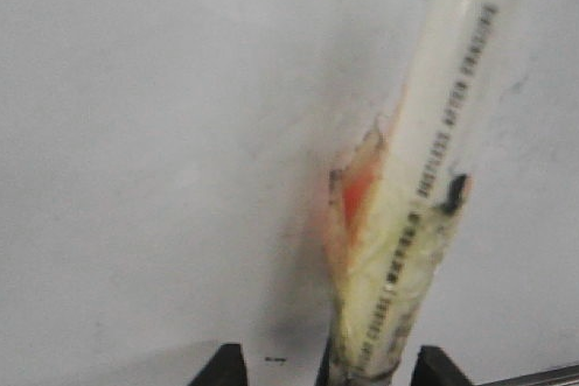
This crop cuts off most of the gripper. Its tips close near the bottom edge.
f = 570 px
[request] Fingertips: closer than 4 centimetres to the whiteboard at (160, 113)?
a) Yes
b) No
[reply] b)
